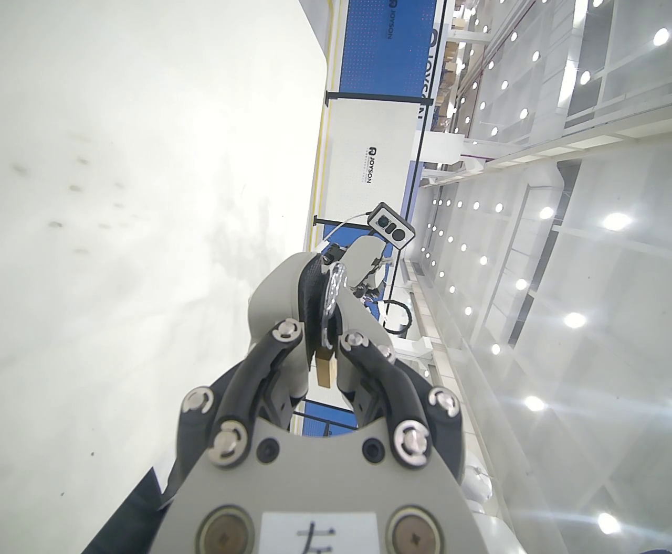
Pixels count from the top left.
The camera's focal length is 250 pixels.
What's the depth to the metal shackle seen at <333, 296>? Give it in metres. Tell me briefly.
=> Close to 0.12 m.
Which has the larger distance to the camera, the point at <522, 50> or the point at <441, 319>? Tell me briefly.
=> The point at <441, 319>, by depth.
distance from camera to the point at <60, 248>? Give it in metres. Tell me briefly.
=> Around 0.14 m.
does the point at <207, 207> exceed 0.2 m in distance from the camera
=> Yes
How far is the point at <520, 532> from me, looking through this camera? Give it in metres. Tell me briefly.
=> Depth: 3.27 m.
Estimate the camera's range to the point at <418, 118>. Give it in metres. Tell me briefly.
=> 2.62 m.
dist the point at <60, 248> to the metal shackle seen at <333, 296>? Give it in metres. Tell me briefly.
=> Roughly 0.17 m.
